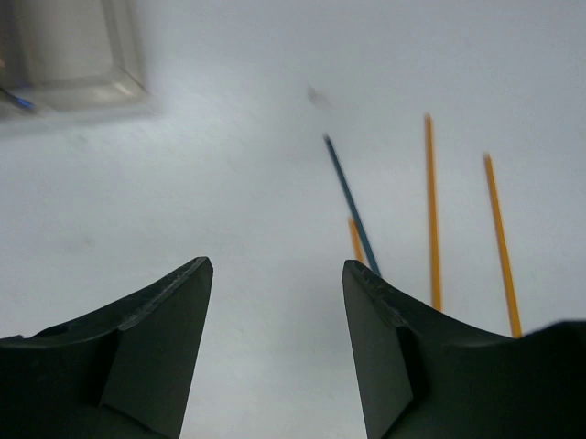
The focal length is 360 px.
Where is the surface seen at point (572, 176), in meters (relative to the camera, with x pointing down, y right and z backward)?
(-0.045, 0.256, -0.320)

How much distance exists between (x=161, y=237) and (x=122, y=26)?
16.7 centimetres

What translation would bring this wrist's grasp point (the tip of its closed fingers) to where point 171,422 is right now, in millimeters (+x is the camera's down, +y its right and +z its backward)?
(42, -30, 43)

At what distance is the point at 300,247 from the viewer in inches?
12.05

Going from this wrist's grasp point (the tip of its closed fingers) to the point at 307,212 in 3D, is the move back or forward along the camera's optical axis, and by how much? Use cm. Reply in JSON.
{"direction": "forward", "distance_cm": 15.4}

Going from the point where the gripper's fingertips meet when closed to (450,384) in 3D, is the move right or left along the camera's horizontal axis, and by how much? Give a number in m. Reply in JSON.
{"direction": "right", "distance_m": 0.030}

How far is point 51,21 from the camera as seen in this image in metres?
0.270

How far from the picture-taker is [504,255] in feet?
1.052

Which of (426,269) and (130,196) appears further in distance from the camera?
(426,269)

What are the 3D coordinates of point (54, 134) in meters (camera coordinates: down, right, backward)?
(-0.072, -0.186, -0.281)

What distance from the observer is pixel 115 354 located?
0.236ft

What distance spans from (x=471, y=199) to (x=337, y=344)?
17.4cm

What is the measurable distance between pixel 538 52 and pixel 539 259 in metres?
0.183

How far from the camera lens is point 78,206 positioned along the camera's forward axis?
28.8 cm

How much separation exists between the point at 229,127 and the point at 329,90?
0.088 meters

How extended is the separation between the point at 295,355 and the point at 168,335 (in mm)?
231

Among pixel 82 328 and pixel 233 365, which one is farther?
pixel 233 365

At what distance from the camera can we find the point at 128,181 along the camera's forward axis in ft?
0.948

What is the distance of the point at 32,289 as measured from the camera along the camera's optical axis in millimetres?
292

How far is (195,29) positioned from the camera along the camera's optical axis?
0.281 m

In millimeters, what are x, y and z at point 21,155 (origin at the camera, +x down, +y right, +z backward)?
(-55, -212, -280)

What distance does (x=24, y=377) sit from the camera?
0.162 ft

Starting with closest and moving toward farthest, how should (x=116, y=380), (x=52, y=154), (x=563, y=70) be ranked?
(x=116, y=380) → (x=52, y=154) → (x=563, y=70)

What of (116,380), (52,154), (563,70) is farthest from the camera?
(563,70)

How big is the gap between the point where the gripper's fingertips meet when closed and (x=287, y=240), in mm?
155

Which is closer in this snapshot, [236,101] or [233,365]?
[236,101]

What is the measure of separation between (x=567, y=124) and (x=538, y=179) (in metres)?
0.054
